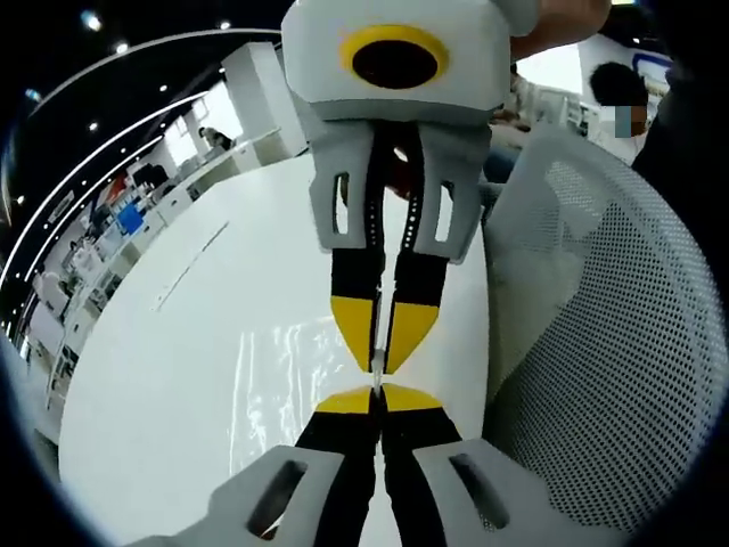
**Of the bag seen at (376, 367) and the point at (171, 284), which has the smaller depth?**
bag seen at (376, 367)

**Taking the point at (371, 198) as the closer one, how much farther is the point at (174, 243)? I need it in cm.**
38.4

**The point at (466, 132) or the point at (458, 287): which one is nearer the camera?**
point at (466, 132)

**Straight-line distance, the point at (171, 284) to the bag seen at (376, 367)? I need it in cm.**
46.7

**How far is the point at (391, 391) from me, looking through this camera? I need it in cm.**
9.9

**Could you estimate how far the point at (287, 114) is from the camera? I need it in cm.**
380.3

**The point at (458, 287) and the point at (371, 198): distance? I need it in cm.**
15.3

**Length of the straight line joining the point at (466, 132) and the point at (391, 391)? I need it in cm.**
11.3

